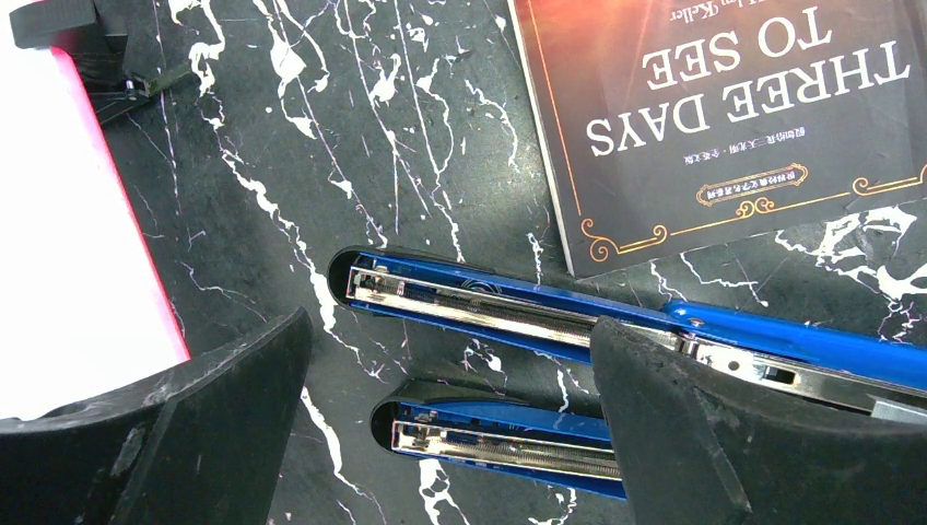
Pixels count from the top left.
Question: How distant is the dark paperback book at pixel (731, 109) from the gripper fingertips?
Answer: 13.1 cm.

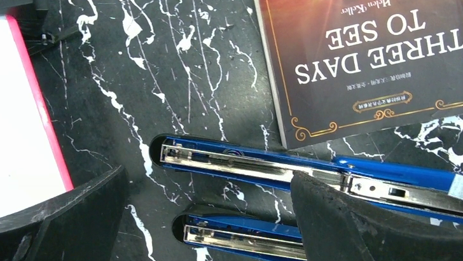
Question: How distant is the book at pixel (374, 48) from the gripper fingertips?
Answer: 14.6 cm.

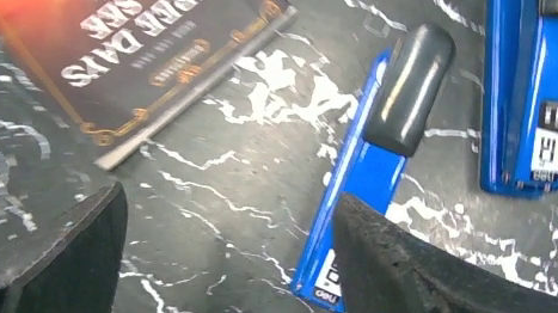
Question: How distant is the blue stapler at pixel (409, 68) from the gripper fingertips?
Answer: 13.6 cm.

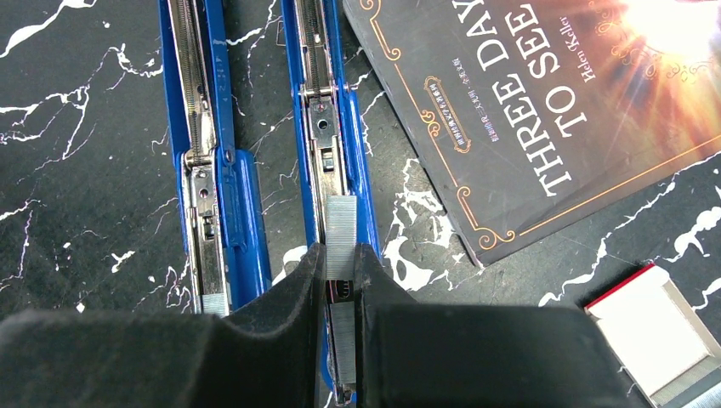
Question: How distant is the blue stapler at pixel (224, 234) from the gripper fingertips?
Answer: 5.3 cm.

